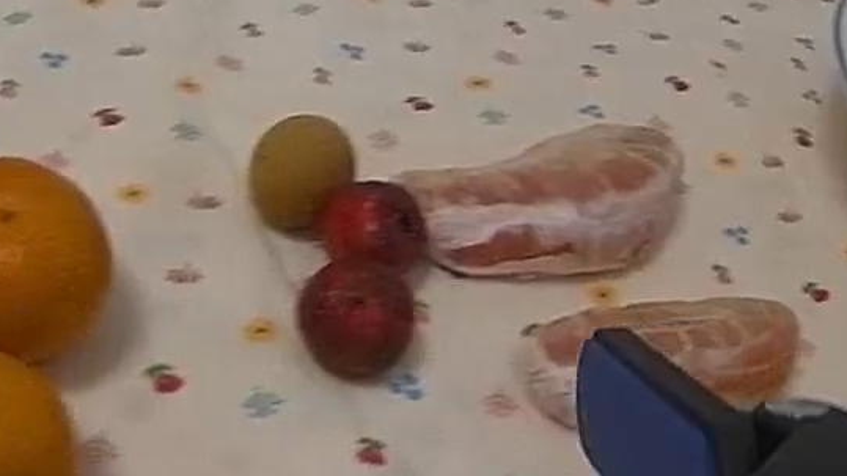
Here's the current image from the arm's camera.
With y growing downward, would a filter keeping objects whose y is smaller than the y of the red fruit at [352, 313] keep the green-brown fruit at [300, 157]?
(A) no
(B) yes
B
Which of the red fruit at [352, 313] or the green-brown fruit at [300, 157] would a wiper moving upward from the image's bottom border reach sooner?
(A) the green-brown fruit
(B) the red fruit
B
